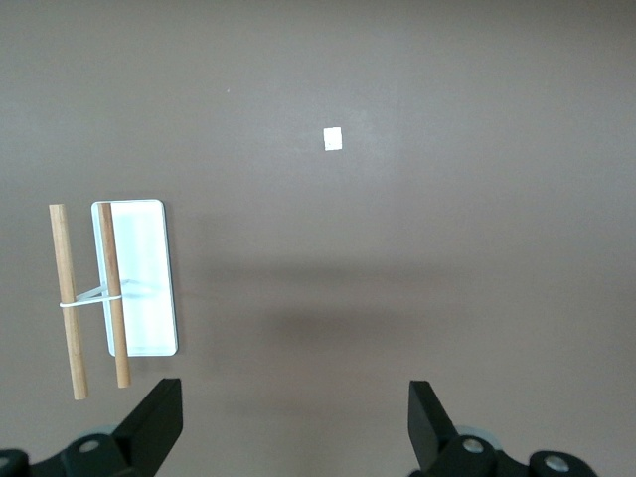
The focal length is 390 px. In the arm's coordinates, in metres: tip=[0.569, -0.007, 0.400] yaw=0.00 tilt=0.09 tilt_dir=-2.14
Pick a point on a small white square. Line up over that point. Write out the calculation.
Small white square: pixel (332, 133)
Where the gripper would land: (327, 239)
Error right in the picture ~ 0.009 m
Error up in the picture ~ 0.151 m
Picture right, in the arm's axes = (cos(yaw), sin(yaw)) = (cos(0.00), sin(0.00)) = (1.000, 0.000)
Picture up, in the arm's axes = (-sin(yaw), cos(yaw)) = (0.000, 1.000)
Move = error right * picture right + error up * picture up = 0.009 * (1.000, 0.000) + 0.151 * (0.000, 1.000) = (0.009, 0.151) m
Target = tip + move = (0.569, -0.007) + (0.009, 0.151) = (0.578, 0.144) m
Distance to move = sqrt(0.009**2 + 0.151**2) = 0.151 m
Lined up to begin with (within 0.02 m)? 0.151 >= 0.02, so no
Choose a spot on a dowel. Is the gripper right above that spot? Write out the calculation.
Dowel: pixel (56, 209)
Where the gripper would land: (327, 239)
Error right in the picture ~ -0.306 m
Error up in the picture ~ 0.060 m
Picture right, in the arm's axes = (cos(yaw), sin(yaw)) = (cos(0.00), sin(0.00)) = (1.000, 0.000)
Picture up, in the arm's axes = (-sin(yaw), cos(yaw)) = (0.000, 1.000)
Move = error right * picture right + error up * picture up = -0.306 * (1.000, 0.000) + 0.060 * (0.000, 1.000) = (-0.306, 0.060) m
Target = tip + move = (0.569, -0.007) + (-0.306, 0.060) = (0.263, 0.053) m
Distance to move = sqrt((-0.306)**2 + 0.060**2) = 0.312 m
Lined up (within 0.02 m)? 0.312 >= 0.02, so no
